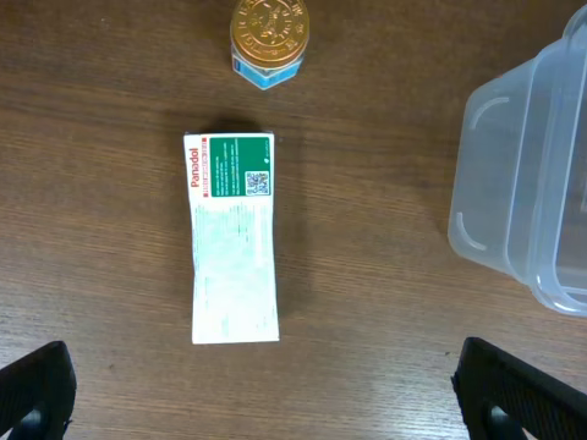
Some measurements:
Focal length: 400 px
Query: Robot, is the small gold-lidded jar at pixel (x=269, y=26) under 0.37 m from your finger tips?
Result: Yes.
